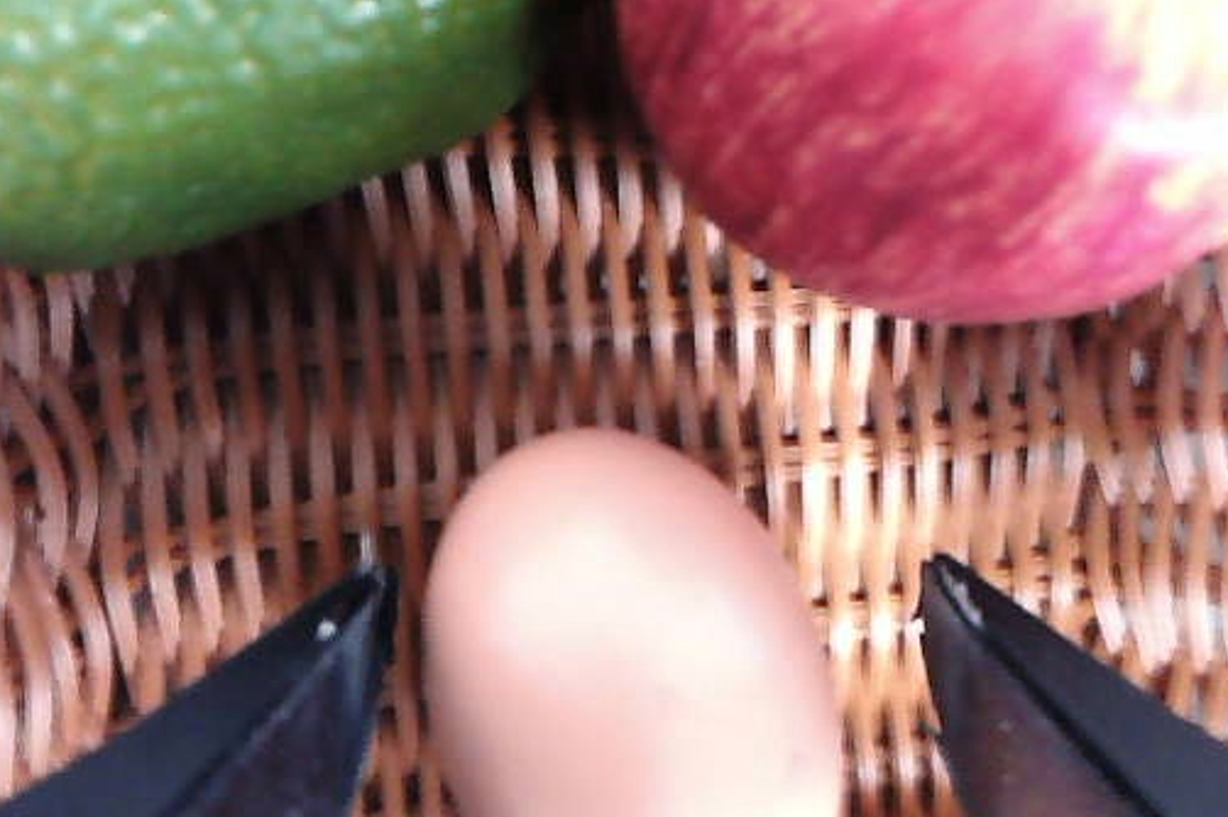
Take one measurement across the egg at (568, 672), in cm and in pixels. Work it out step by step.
Real size ≈ 4.3 cm
Edges: (424, 672), (828, 672)
Size in the image = 828 - 424 = 404 px
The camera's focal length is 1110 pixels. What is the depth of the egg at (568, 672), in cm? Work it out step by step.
Distance = focal length × real size / size in the image = 1110 × 4.3 / 404 = 11.8 cm
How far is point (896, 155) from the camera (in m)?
0.08
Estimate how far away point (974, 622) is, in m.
0.11
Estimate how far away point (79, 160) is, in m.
0.09
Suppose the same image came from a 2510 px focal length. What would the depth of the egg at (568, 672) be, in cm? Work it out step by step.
Distance = focal length × real size / size in the image = 2510 × 4.3 / 404 = 26.7 cm
